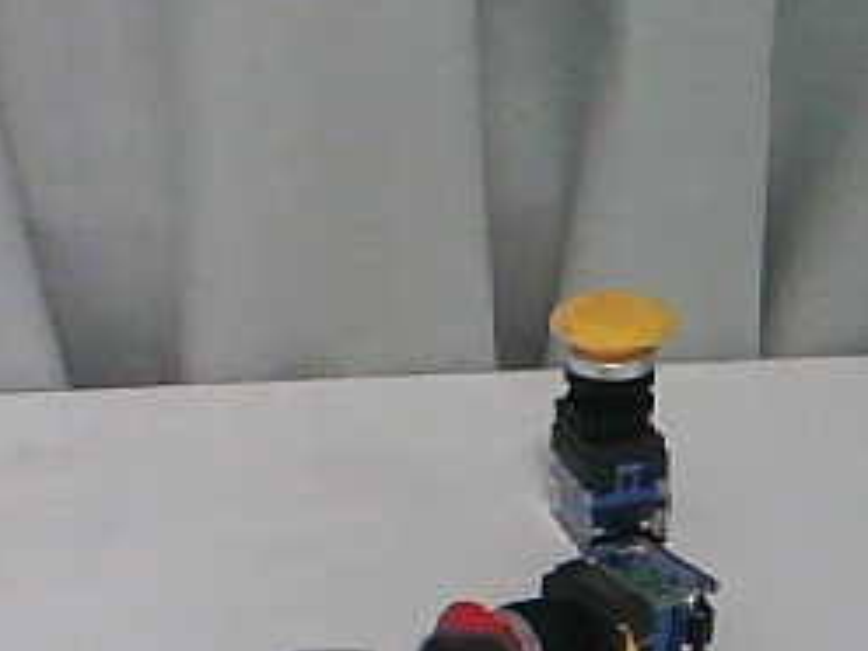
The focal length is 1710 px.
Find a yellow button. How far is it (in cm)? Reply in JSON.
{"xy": [603, 323], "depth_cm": 52.9}
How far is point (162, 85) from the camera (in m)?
0.634
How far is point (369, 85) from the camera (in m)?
0.625
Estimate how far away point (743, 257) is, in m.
0.665
